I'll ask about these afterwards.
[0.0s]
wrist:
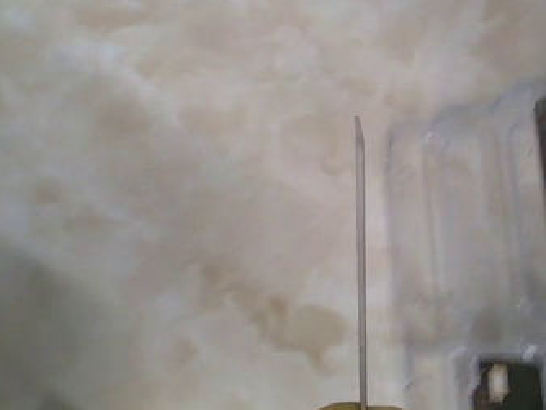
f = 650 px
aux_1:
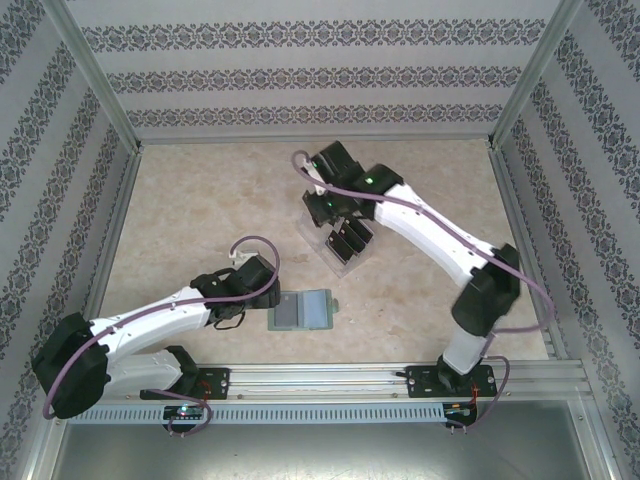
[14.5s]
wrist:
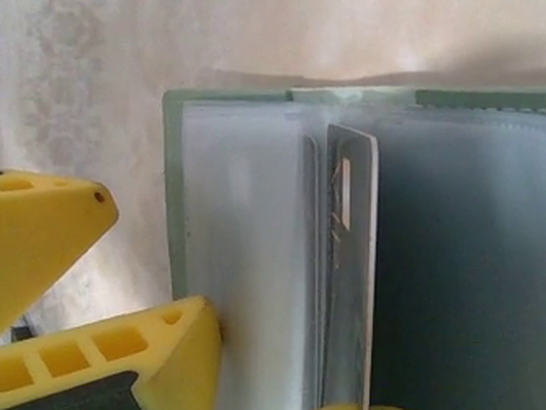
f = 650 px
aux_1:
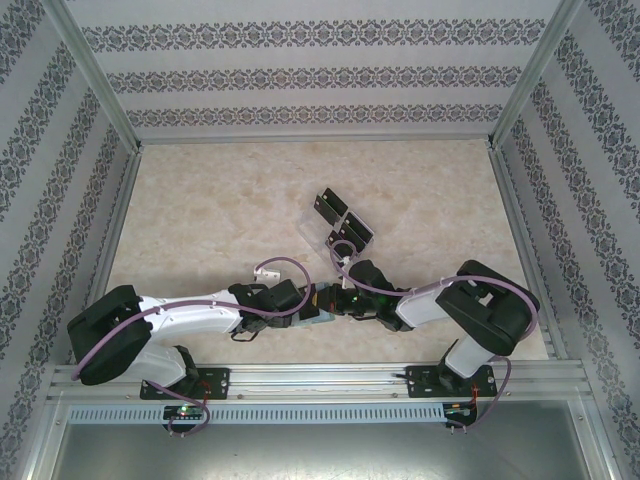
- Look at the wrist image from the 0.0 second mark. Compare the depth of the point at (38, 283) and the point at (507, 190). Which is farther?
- The point at (38, 283).
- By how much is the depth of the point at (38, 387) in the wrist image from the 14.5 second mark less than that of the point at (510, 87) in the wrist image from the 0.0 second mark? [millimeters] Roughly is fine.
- 170 mm.
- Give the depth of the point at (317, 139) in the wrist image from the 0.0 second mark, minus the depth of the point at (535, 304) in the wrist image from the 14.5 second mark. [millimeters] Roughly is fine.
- 233 mm.
